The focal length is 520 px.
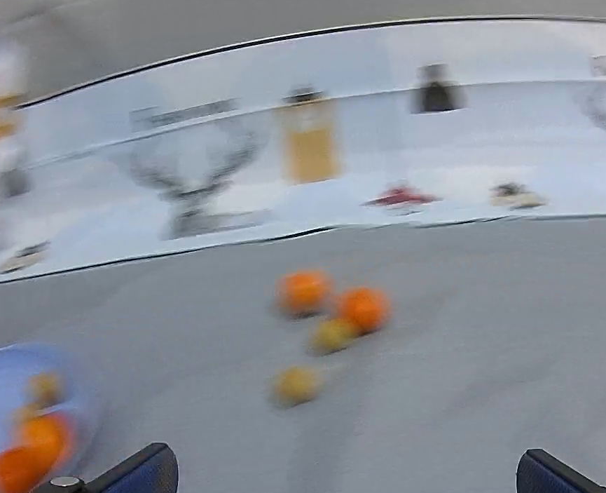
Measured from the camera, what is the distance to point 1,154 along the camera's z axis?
62.9 cm

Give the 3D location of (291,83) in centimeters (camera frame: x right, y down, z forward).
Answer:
(-1.7, -20.5, 63.9)

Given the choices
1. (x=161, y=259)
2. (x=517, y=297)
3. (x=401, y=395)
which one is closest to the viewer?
(x=401, y=395)

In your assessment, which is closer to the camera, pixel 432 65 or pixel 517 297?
pixel 517 297

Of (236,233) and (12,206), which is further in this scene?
(12,206)

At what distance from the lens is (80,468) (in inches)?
12.27

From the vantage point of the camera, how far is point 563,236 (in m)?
0.492

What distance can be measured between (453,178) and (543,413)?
1.227 ft

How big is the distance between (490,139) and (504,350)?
1.169 ft

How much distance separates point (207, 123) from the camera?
656 mm

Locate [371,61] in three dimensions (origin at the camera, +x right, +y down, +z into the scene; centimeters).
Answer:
(8.1, -23.4, 62.6)

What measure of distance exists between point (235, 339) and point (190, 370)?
4.6 centimetres

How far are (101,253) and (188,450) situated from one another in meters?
0.335

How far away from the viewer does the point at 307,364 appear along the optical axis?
1.246 ft

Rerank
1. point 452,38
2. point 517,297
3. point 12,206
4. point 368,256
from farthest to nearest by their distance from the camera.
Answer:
point 12,206, point 452,38, point 368,256, point 517,297

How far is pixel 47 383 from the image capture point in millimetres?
368

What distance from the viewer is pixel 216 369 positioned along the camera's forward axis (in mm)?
389

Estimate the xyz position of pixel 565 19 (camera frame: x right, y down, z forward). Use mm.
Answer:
(337, -318, 593)

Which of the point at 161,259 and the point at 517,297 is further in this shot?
the point at 161,259

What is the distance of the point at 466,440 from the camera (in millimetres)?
293

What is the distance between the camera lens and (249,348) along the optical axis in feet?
1.336

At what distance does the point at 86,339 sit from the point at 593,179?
603 mm

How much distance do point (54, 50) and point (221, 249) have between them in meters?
0.384
